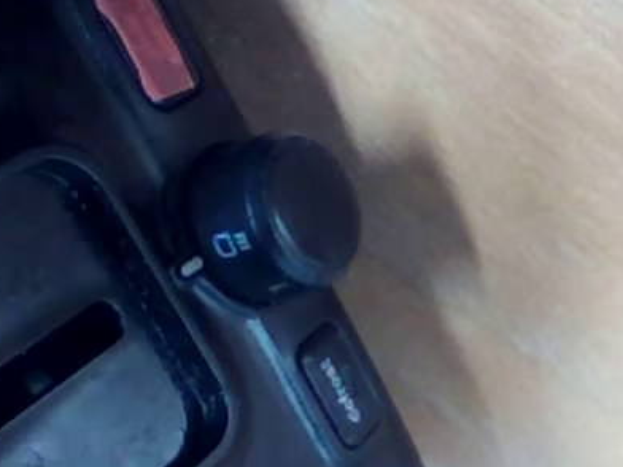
How far away from the viewer does the spot at [282, 24] sit? Use meters.
0.327 metres
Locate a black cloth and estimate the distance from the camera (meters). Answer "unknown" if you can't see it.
unknown
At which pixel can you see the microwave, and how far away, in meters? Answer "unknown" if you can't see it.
unknown
